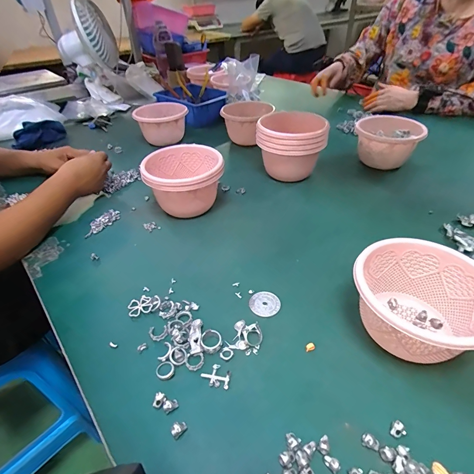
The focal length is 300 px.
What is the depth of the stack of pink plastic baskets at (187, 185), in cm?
59.8
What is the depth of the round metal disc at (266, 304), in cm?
42.8
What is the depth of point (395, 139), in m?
0.668
